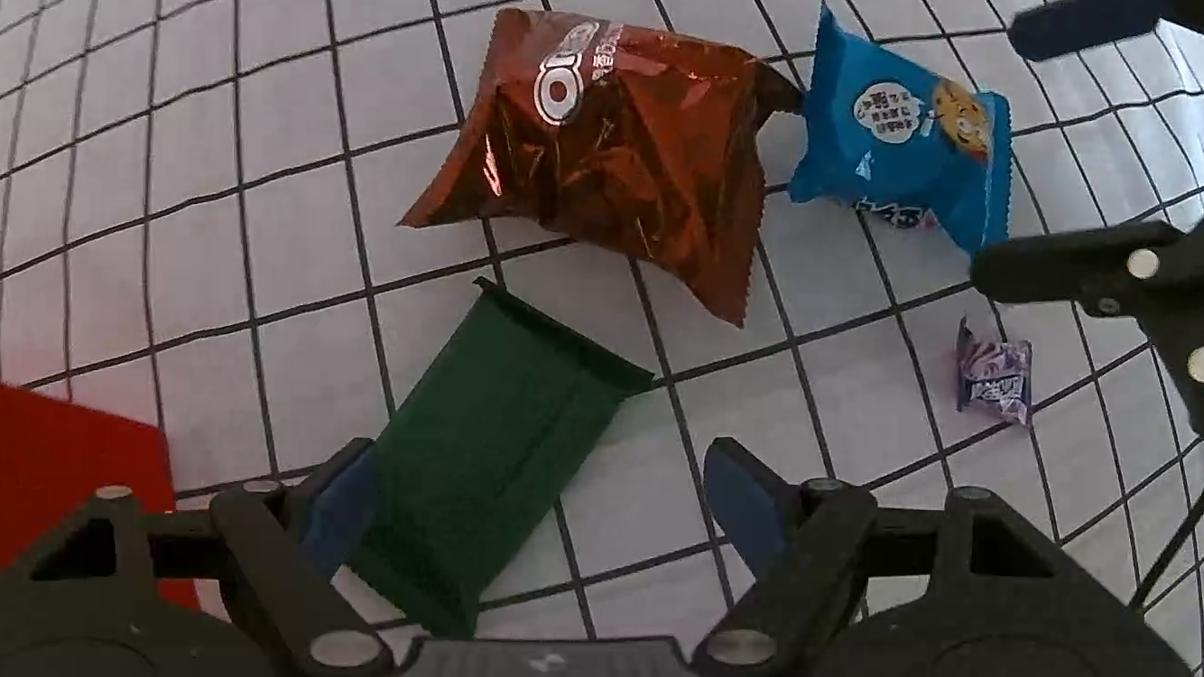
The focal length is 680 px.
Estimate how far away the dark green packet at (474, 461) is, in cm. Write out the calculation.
True span ~ 4.7 cm
Edge pixels: (396, 412), (550, 509)
Span in the image = sqrt((550 - 396)**2 + (509 - 412)**2) = 182 px
Depth = focal length * true span / span in the image = 680 * 4.7 / 182 = 17.6 cm
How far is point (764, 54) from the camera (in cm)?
21.6
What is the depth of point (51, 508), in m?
0.118
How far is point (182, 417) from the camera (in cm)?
18.3
